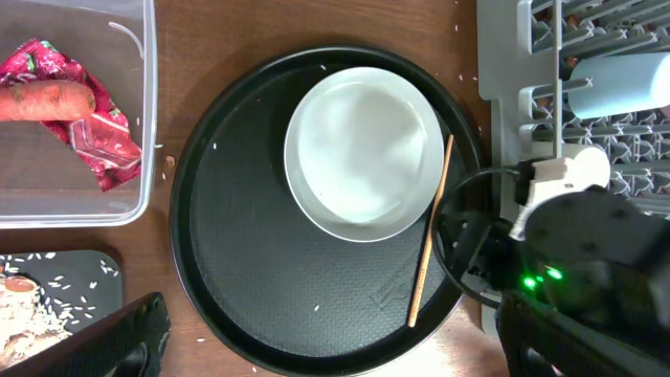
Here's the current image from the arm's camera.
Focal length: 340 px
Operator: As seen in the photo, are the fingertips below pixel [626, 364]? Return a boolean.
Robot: False.
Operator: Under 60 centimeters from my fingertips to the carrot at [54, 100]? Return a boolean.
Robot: true
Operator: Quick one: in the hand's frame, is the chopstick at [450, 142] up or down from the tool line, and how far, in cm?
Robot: Move the gripper 6.0 centimeters down.
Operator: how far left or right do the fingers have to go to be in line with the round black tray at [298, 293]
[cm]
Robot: That's 4.0 centimeters to the left.
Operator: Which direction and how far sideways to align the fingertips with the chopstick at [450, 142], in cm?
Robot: Roughly 14.0 centimeters to the right.
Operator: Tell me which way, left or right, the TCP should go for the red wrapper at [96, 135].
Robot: left
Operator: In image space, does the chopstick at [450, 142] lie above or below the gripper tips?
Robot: In the image, the chopstick at [450, 142] is above the gripper tips.
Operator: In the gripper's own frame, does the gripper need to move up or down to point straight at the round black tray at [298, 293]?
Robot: Shift down.
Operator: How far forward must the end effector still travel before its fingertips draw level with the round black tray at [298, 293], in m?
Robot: 0.211 meters in the pointing direction.
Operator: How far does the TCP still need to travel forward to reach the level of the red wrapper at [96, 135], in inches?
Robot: Roughly 8.3 inches.
